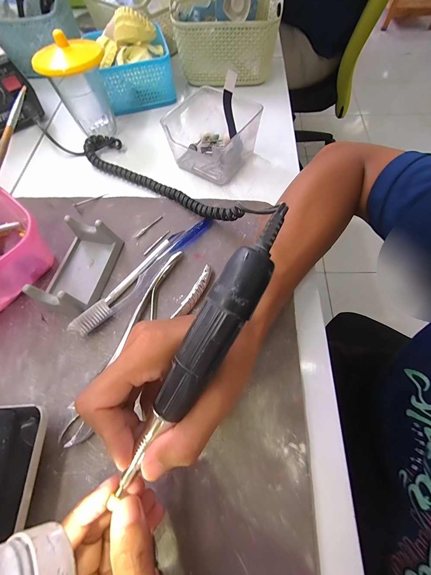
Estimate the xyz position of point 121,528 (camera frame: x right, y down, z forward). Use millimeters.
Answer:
(-52, 133, 140)

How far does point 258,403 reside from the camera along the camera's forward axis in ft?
0.699

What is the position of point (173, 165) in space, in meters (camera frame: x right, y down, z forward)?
(-0.060, -0.176, 0.352)

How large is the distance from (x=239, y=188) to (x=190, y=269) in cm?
13.6

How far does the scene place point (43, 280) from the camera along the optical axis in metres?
0.281

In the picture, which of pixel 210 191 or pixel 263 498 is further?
pixel 210 191

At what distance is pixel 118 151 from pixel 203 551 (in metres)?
0.461

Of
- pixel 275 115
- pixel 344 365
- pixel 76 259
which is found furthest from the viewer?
pixel 344 365

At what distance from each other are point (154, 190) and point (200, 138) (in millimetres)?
112

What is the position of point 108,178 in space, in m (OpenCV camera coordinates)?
(-0.151, -0.156, 0.352)

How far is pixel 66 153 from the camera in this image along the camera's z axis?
371 mm

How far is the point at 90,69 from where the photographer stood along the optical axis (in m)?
0.317

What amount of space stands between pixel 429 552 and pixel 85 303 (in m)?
0.401

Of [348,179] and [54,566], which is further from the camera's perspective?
[348,179]

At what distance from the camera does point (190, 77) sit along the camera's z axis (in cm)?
42.0

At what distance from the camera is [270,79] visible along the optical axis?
416 mm

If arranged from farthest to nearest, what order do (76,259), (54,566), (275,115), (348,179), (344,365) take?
1. (344,365)
2. (275,115)
3. (76,259)
4. (348,179)
5. (54,566)

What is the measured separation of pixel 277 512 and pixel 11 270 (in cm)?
31.7

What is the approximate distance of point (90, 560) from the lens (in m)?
0.152

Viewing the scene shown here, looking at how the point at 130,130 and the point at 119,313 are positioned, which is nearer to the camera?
the point at 119,313

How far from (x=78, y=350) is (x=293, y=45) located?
1219 millimetres

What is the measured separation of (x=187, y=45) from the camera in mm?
375

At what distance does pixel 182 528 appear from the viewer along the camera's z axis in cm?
18.1
